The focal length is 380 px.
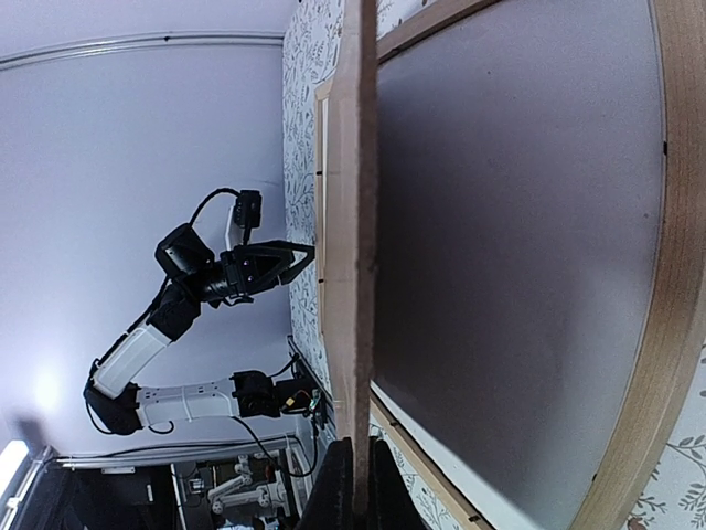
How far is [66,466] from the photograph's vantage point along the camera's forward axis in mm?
699

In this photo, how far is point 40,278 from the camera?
0.663 meters

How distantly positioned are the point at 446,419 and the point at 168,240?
1.468 ft

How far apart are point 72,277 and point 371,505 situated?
909 mm

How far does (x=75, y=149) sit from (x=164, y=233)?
0.989 ft

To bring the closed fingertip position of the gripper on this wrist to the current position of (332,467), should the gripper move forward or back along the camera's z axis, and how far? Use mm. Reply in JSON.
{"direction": "back", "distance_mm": 17}

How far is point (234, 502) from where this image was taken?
1.269 m

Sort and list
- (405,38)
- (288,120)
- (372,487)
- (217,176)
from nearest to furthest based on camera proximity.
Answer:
(372,487)
(405,38)
(288,120)
(217,176)

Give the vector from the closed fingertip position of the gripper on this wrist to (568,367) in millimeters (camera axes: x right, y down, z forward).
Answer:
(94, -6, 52)

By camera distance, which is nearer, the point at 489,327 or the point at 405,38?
the point at 489,327

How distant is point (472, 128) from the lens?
19.6 centimetres

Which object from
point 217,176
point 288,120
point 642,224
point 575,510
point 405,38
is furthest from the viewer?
point 217,176

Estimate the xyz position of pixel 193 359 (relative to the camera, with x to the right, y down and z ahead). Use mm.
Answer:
(-391, 232, 832)

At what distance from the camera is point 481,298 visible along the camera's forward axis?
0.204 metres

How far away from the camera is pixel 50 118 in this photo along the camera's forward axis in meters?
0.625

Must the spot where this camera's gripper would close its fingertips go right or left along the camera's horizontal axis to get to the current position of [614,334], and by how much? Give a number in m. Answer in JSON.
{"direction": "right", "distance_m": 0.101}

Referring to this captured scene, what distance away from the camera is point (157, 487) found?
89.3 centimetres

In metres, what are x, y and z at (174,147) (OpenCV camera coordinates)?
(-0.408, -0.262, 0.757)

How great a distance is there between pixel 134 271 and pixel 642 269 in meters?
0.886

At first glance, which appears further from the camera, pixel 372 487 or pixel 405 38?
pixel 405 38

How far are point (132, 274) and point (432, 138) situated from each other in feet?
2.523

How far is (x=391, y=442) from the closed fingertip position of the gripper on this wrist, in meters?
0.286

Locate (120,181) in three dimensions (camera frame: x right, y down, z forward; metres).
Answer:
(-0.526, -0.183, 0.719)

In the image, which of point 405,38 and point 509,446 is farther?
point 405,38

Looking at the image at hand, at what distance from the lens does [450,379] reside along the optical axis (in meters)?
0.238

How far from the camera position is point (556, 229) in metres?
0.149

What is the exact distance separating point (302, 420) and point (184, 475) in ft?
1.648
